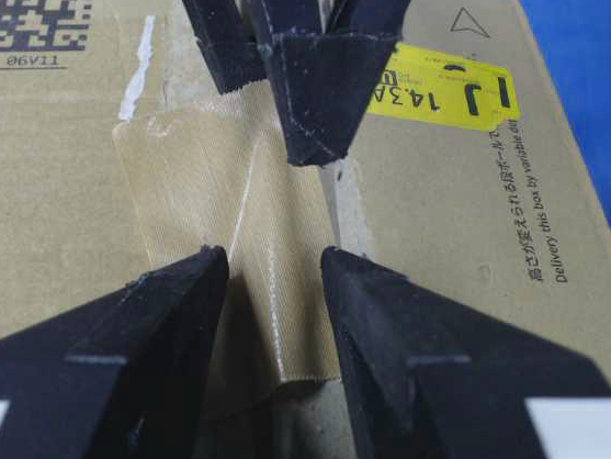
Query: How far does the point at [444, 313] lie from the point of view of this shot?
Result: 101 mm.
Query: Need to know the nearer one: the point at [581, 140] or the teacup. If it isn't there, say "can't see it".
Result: can't see it
Query: What's the as-the-crow-flies distance from the point at [280, 213] to the tape near [190, 191]? If it isn't there, say "can't see it".
Result: 25 mm.
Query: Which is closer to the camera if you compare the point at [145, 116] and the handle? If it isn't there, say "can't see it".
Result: can't see it
Query: Where in the image can you see a yellow sticker? If it isn't there, say "can't see it".
Result: [447, 87]
